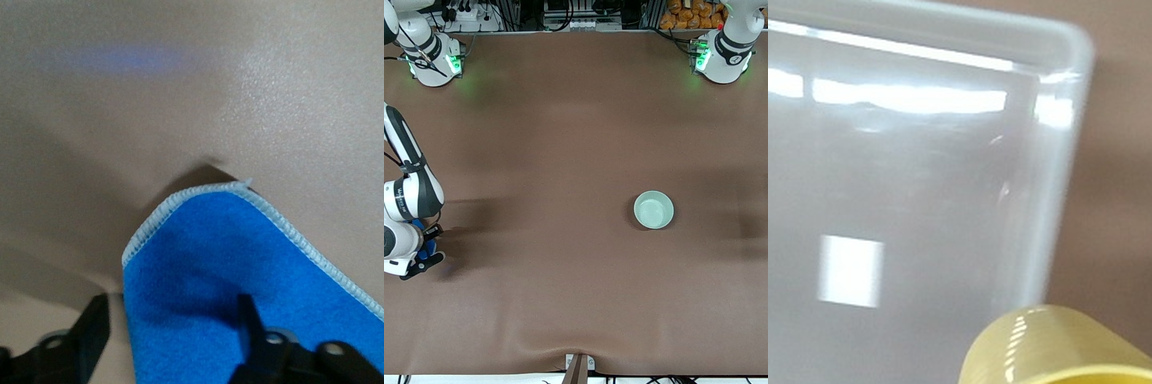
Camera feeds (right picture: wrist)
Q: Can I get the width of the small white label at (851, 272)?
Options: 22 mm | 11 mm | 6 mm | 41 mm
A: 41 mm
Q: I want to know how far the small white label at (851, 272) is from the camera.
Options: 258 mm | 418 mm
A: 418 mm
